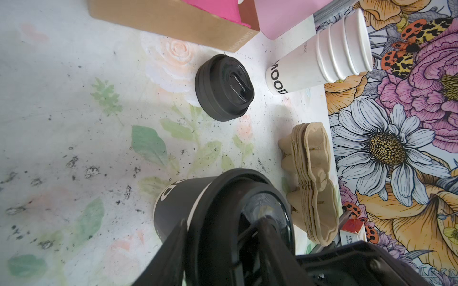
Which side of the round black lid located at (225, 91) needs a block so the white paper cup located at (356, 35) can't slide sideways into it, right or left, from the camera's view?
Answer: Right
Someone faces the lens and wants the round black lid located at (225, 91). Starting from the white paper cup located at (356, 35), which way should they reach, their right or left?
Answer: Right
